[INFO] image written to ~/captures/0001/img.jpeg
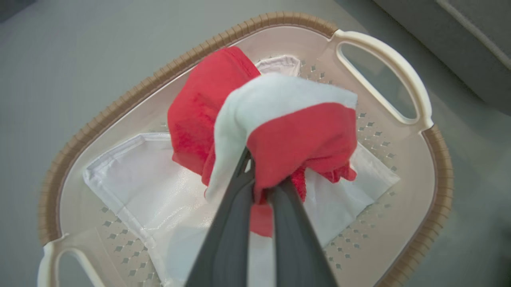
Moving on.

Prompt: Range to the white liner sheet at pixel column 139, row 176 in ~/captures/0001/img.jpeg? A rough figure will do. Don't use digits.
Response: Nineteen centimetres

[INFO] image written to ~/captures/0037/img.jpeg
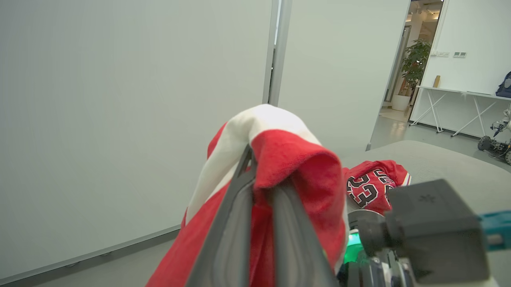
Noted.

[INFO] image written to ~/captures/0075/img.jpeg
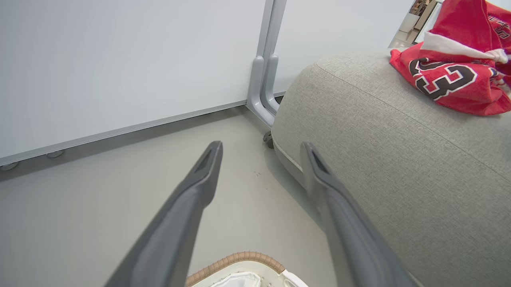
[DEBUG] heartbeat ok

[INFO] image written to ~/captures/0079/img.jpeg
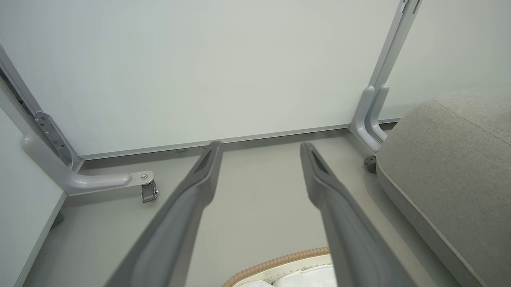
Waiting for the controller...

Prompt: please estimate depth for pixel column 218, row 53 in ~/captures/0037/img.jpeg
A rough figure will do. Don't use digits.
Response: Fifty-nine centimetres

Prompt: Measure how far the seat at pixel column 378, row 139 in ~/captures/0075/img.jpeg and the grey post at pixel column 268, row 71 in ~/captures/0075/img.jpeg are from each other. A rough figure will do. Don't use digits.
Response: Forty-five centimetres

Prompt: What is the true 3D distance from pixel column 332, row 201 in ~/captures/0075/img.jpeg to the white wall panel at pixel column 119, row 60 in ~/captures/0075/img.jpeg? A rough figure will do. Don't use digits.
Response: Forty-eight centimetres

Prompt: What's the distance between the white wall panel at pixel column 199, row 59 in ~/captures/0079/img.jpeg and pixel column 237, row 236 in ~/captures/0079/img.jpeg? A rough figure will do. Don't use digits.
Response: Forty-five centimetres

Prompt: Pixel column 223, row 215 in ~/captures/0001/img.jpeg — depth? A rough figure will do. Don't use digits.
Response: Six centimetres

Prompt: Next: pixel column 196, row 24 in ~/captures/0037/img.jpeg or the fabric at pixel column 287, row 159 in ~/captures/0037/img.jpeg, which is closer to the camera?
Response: The fabric at pixel column 287, row 159 in ~/captures/0037/img.jpeg

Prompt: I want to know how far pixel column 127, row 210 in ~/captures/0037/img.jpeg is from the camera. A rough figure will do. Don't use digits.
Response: Fifty-eight centimetres

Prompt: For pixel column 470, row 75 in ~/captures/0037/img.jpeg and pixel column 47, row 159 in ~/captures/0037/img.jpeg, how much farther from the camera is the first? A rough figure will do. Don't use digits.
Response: Two hundred thirty-seven centimetres

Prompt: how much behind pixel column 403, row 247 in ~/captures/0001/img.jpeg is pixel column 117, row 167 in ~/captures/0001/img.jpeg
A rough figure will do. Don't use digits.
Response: Three centimetres

